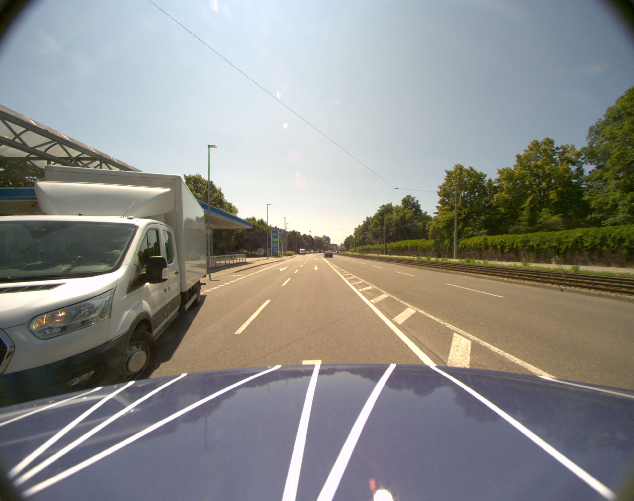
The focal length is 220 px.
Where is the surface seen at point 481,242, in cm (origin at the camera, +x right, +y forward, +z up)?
(2032, 2770, 127)

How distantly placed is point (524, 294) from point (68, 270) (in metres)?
12.0

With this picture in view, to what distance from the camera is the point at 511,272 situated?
15225 millimetres

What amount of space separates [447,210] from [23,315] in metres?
42.5

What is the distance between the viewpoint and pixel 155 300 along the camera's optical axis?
11.5 ft

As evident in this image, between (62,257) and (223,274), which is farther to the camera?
(223,274)

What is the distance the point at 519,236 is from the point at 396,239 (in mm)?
39810

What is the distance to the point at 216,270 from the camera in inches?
733

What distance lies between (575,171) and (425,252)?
68.9 feet

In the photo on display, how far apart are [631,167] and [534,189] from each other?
1059 cm

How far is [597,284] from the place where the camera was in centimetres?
1045

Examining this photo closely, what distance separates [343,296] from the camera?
7817mm

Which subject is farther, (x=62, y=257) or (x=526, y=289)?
(x=526, y=289)

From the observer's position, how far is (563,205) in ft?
86.7

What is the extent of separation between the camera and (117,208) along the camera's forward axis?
12.6ft

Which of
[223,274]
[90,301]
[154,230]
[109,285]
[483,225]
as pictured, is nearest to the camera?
[90,301]

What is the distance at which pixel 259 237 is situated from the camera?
6108 cm

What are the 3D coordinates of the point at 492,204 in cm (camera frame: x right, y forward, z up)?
(2642, 3368, 728)

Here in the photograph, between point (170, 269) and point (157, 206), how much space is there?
124 centimetres

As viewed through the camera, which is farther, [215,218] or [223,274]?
[215,218]

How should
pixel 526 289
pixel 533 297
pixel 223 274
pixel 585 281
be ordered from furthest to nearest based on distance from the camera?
pixel 223 274 > pixel 585 281 > pixel 526 289 > pixel 533 297

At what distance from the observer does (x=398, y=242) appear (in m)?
54.1

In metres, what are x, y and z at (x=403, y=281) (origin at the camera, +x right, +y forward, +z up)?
(4.31, 11.19, -1.44)
